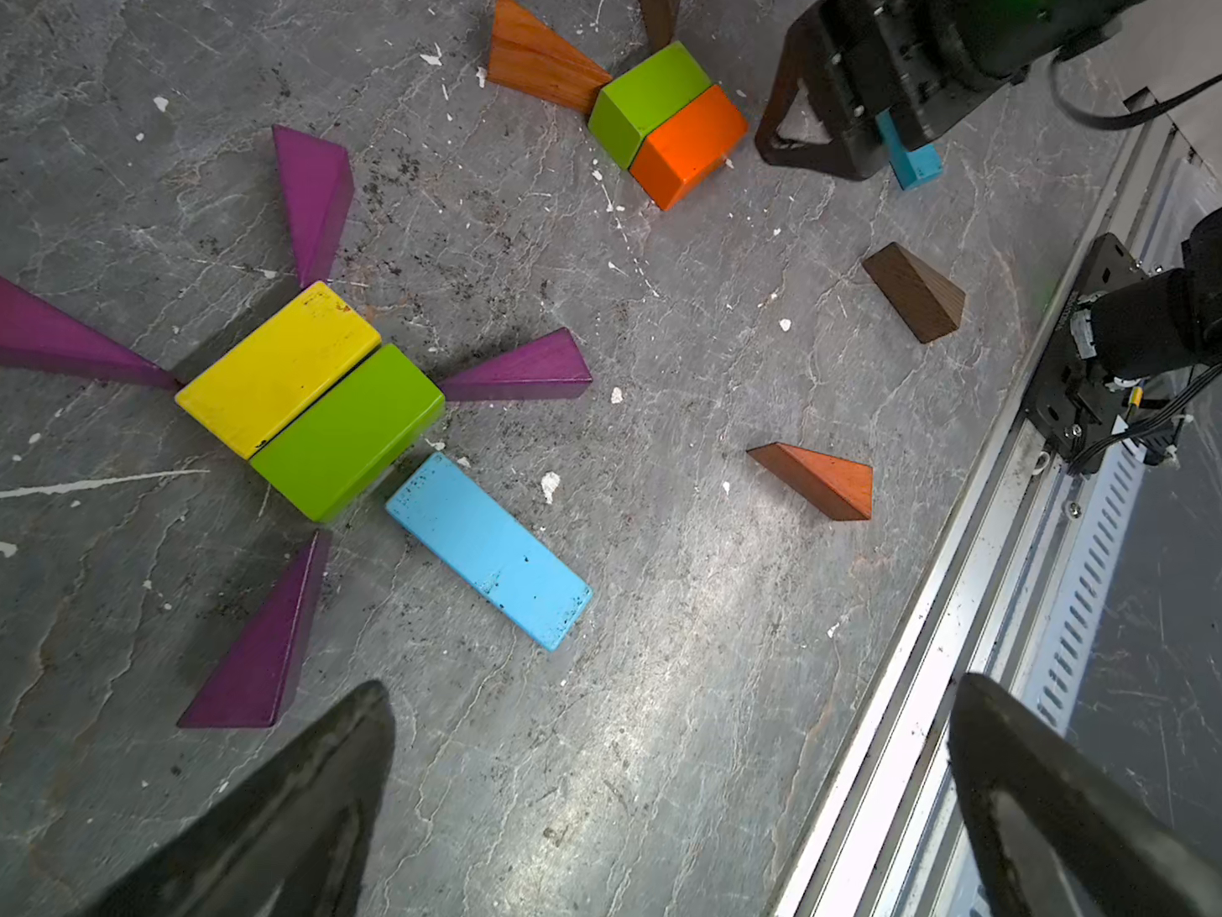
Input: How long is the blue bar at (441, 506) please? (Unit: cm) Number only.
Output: 8.4
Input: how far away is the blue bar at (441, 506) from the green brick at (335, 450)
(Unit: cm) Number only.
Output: 4.3
